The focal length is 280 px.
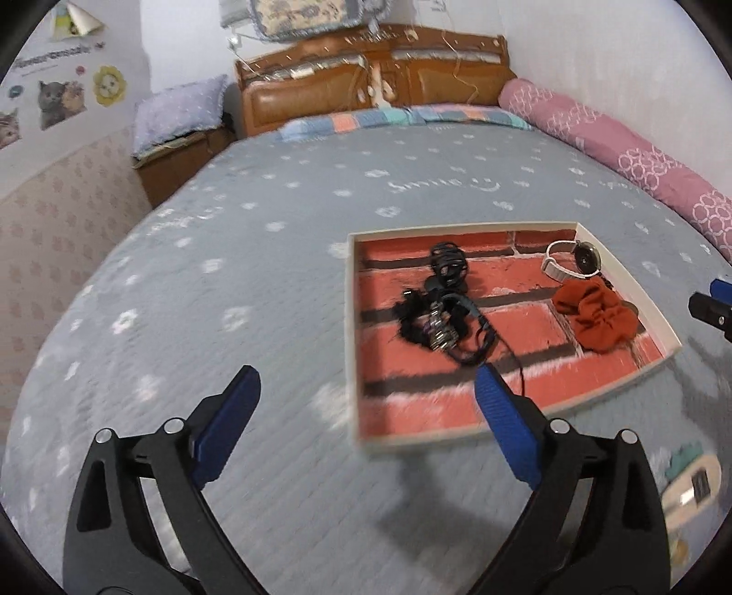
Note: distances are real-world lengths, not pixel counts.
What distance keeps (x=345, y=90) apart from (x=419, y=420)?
1.71 m

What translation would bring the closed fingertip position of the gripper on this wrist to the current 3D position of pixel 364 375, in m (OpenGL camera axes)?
(-0.001, -0.032, -0.090)

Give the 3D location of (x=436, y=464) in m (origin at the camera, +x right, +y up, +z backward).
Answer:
(0.048, -0.117, -0.161)

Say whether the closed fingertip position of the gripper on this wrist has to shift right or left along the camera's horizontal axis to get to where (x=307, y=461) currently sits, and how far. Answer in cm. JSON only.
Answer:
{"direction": "left", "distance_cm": 4.1}

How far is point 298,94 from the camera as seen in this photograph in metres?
1.33

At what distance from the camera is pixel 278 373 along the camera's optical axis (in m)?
0.23

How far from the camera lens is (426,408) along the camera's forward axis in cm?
19.3

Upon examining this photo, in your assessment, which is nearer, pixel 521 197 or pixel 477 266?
pixel 477 266

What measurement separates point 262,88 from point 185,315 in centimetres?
168.4

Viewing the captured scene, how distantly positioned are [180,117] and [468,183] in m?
1.62

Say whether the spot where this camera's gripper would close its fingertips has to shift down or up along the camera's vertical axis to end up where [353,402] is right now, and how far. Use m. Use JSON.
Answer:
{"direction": "down", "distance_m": 0.035}

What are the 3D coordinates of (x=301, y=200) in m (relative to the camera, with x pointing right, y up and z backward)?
(-0.128, 0.182, -0.533)

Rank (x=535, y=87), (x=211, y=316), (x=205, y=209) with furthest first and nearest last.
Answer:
(x=535, y=87) → (x=205, y=209) → (x=211, y=316)

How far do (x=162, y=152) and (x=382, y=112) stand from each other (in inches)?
50.24

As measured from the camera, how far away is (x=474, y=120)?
1135 millimetres

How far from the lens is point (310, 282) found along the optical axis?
0.32 metres

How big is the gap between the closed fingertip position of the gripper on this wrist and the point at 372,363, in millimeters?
102

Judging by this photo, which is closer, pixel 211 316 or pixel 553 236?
pixel 211 316

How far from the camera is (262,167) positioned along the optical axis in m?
0.81

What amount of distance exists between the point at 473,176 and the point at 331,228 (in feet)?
1.18

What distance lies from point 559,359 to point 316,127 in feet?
4.28

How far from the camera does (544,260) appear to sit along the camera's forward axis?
27.7cm

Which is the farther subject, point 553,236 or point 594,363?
point 553,236

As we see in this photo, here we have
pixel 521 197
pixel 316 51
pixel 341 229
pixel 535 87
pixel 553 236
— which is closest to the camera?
pixel 553 236

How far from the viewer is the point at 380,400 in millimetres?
203

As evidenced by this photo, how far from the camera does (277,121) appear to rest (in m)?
1.40

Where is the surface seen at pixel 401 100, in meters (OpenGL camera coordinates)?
(0.214, 1.126, -1.389)
